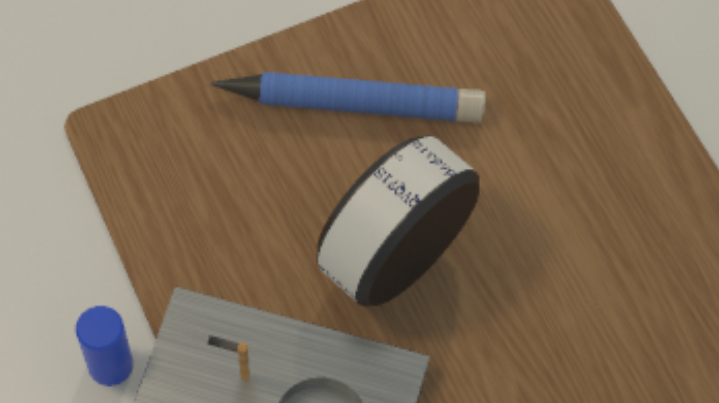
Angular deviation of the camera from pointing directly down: 27 deg
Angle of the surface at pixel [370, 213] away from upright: 61 deg
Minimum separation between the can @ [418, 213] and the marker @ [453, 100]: 0.044 meters
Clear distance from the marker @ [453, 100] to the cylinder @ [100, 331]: 0.151 meters
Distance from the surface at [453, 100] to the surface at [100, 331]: 0.227 meters
